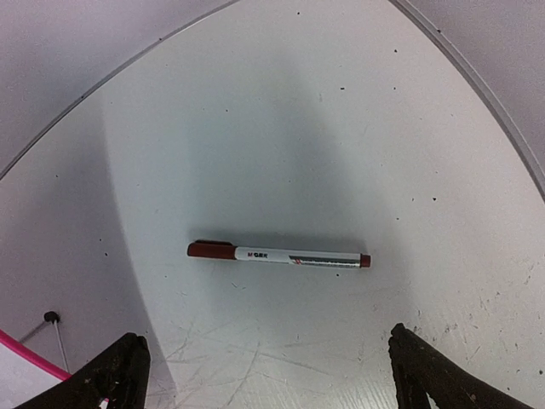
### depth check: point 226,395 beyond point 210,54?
no

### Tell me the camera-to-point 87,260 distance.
27.4 cm

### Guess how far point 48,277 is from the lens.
28.7 cm

